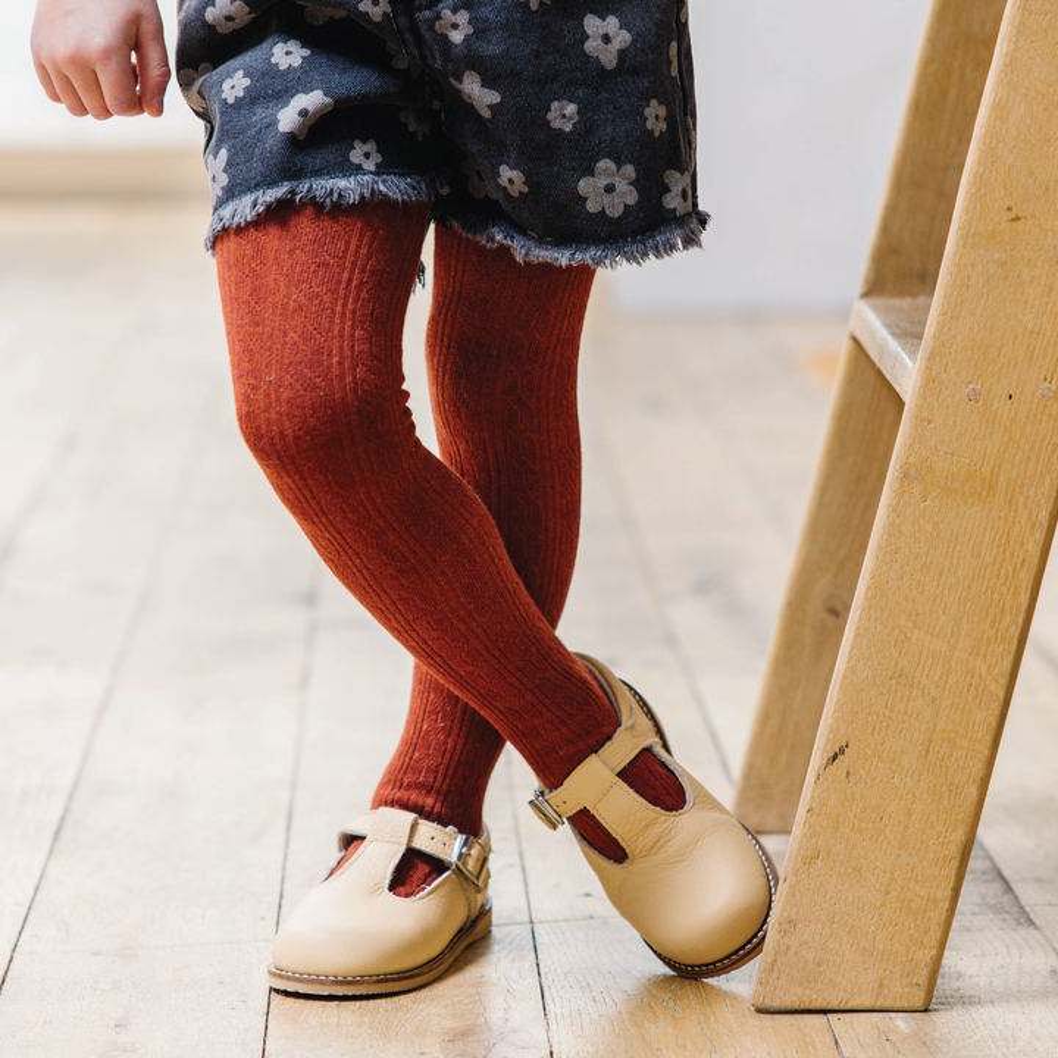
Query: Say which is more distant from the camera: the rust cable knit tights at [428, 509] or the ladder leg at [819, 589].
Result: The ladder leg.
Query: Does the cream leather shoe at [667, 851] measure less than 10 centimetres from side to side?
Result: Yes.
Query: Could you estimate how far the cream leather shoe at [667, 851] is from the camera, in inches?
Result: 33.2 inches.
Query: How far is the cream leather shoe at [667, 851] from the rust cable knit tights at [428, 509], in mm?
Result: 190 millimetres.
